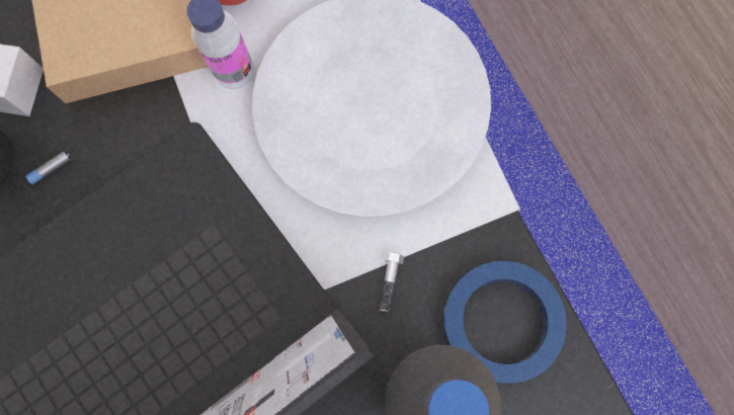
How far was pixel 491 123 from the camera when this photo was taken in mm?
1417

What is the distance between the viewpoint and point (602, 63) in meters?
1.064

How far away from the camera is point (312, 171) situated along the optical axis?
697 mm

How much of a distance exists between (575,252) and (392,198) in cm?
76.9

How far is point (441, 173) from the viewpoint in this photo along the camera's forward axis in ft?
2.259

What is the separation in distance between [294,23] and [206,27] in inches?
5.08

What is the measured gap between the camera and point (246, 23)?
0.748m

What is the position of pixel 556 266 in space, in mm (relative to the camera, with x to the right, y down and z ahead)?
(353, 110, 1348)

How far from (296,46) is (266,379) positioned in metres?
0.334

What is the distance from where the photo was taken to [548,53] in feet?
4.033

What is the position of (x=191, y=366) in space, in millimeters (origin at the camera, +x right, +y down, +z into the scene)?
(-159, 145, 656)

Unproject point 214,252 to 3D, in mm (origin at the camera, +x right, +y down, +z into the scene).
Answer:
(-144, 42, 680)

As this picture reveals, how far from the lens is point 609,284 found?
1338 mm

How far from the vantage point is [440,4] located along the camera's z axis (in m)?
1.480

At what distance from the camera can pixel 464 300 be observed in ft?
2.140

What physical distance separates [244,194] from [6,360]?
0.264 metres
